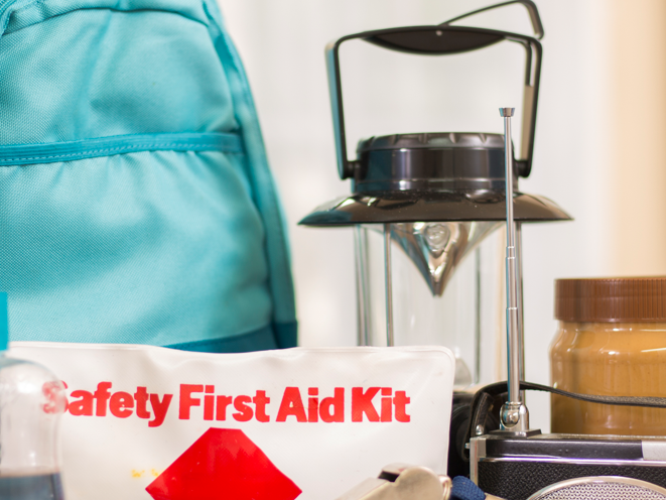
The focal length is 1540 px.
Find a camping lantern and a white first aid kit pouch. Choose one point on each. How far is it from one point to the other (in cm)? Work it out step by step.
Camping lantern: pixel (437, 211), depth: about 75.5 cm
White first aid kit pouch: pixel (234, 448), depth: about 67.9 cm
Difference in the image plane: about 14.5 cm
Depth difference = 75.5 - 67.9 = 7.6 cm
Straight-line distance = sqrt(difference in the image plane^2 + depth difference^2) = sqrt(14.5^2 + 7.6^2) = 16.4 cm
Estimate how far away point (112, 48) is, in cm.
79.4
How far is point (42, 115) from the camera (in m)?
0.771
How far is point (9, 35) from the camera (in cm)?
76.5
